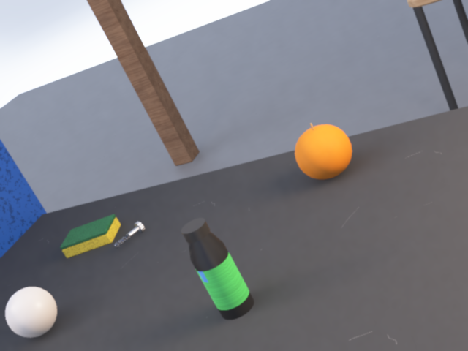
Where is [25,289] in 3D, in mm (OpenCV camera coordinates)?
(-288, 157, 1030)

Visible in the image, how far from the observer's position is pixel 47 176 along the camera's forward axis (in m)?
4.13

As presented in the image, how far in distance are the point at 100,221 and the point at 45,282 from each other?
5.32 inches

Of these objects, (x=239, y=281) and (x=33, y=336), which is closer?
(x=239, y=281)

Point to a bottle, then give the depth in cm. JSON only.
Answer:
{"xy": [217, 270], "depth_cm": 83.8}

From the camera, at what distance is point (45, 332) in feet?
3.39

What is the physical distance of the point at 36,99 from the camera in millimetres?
6379

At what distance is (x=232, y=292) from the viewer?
0.85m

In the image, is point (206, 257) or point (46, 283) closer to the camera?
point (206, 257)

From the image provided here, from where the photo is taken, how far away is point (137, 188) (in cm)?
332.4

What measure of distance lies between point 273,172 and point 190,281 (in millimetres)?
269

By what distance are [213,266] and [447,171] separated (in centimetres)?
33.1

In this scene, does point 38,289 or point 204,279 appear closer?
point 204,279

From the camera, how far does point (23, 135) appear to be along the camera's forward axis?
5352 mm

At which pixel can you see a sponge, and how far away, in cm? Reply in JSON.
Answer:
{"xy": [91, 236], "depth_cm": 121.9}

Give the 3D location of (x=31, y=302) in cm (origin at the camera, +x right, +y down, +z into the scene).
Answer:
(-27.4, 17.2, 101.1)

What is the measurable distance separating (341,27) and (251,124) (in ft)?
3.58

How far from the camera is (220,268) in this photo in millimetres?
838

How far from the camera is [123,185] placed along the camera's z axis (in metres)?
3.44
